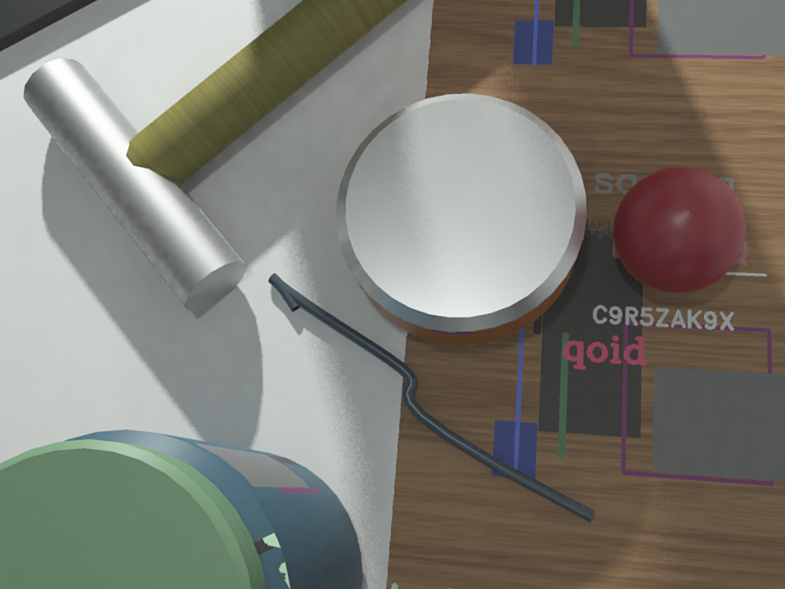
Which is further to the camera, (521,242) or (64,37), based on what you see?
(64,37)

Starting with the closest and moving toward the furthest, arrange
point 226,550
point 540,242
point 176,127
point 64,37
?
point 226,550
point 540,242
point 176,127
point 64,37

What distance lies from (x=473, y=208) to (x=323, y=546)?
11.9cm

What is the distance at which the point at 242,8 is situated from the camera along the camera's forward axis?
0.350m

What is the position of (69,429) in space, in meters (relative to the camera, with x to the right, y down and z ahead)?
(-0.122, 0.051, 0.317)

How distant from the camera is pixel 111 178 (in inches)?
12.21

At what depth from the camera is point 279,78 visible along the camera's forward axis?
0.318m

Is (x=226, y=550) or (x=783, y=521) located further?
(x=783, y=521)

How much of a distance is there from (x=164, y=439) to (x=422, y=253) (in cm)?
11.5

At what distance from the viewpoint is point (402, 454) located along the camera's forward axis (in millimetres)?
302

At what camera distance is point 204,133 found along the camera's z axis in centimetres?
31.4

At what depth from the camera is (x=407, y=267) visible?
0.919 ft

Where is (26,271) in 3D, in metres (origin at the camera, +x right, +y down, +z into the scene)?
(-0.145, -0.009, 0.334)

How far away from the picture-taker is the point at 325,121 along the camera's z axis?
13.15 inches

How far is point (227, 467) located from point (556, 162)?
152mm

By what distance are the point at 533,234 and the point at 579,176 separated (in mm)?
26

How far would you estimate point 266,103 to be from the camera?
1.052 feet
